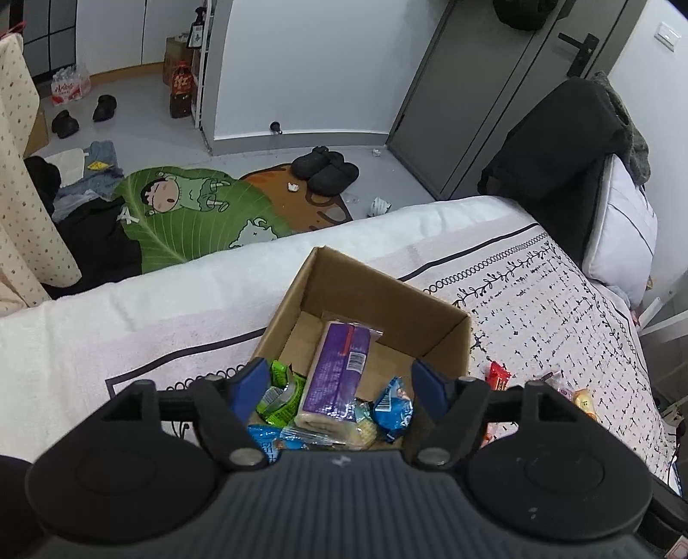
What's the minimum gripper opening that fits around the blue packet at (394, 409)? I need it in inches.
roughly 1.5 inches
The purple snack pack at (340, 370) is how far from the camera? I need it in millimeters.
Looks like 265 millimeters.
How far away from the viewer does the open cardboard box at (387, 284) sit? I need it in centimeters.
Its depth is about 27.6 centimeters.
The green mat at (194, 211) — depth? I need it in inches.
Its depth is about 37.3 inches.
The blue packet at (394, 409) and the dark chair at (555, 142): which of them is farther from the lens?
It's the dark chair.
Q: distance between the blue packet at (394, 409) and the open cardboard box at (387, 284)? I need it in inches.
The distance is about 4.3 inches.
